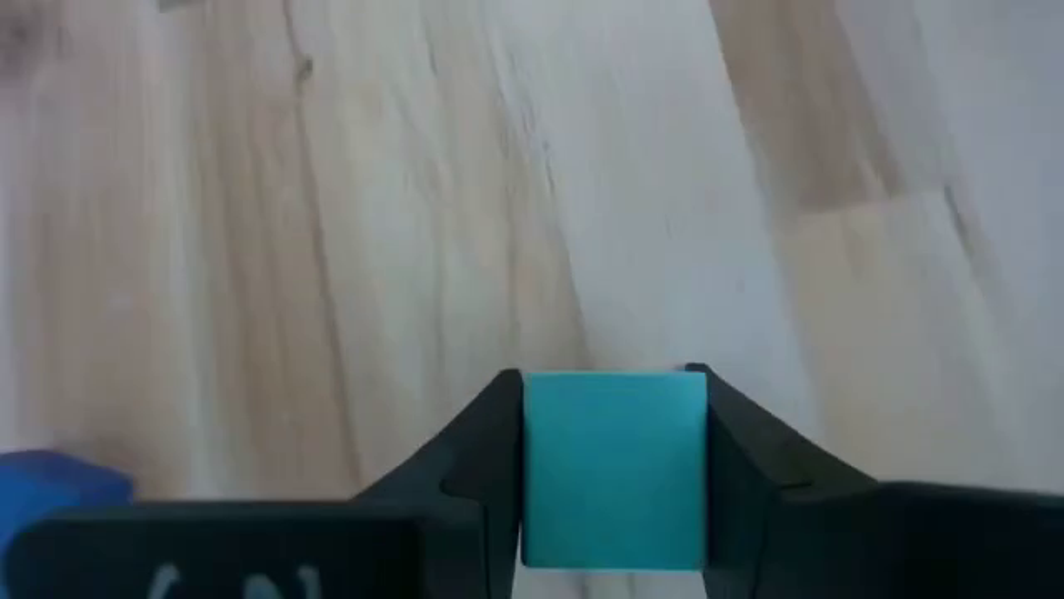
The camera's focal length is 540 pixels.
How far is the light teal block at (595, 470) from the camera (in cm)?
8.1
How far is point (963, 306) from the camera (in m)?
0.104
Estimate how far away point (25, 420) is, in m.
0.115
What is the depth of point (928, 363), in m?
0.104
